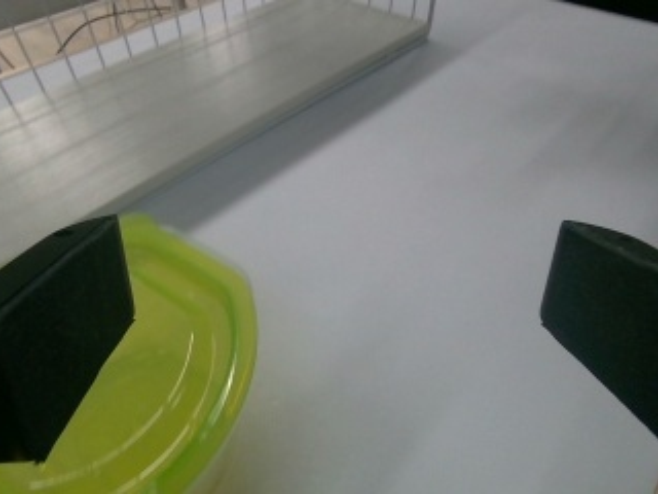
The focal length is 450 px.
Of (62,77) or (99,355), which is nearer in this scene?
(99,355)

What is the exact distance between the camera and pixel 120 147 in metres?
0.277

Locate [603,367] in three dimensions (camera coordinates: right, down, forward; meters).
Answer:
(0.049, 0.021, 0.082)

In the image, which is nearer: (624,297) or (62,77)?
(624,297)

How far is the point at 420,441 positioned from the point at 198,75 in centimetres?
30.0

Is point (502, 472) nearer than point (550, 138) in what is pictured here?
Yes

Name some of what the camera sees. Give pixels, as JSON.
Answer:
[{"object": "green-lidded tub", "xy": [169, 379]}]

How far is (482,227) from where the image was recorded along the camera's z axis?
25.4cm

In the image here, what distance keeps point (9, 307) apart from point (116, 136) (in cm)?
25.8

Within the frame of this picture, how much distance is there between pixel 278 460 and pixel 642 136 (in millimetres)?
320

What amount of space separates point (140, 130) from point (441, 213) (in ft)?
0.654

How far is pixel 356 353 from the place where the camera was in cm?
19.9

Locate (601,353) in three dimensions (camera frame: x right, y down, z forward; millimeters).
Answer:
(49, 19, 82)

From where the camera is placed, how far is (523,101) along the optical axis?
0.345m

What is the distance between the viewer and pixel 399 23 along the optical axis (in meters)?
0.406

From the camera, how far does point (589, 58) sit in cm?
39.5

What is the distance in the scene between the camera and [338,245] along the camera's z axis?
0.242m

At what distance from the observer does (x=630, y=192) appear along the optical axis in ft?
0.909
